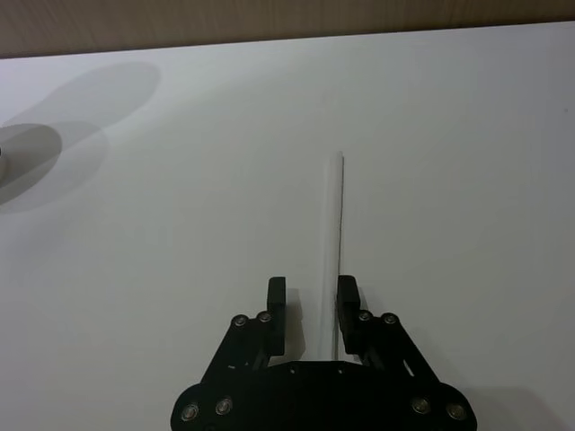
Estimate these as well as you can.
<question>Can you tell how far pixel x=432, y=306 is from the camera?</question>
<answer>17.9 centimetres.</answer>
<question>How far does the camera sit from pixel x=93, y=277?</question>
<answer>20.2 centimetres.</answer>
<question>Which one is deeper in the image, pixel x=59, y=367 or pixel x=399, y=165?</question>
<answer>Pixel x=399, y=165.</answer>
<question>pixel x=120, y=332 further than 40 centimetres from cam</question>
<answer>No.</answer>
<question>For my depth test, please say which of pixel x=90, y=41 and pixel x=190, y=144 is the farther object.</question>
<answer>Pixel x=90, y=41.</answer>
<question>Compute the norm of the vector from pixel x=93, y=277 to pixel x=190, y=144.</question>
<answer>11.5 centimetres.</answer>
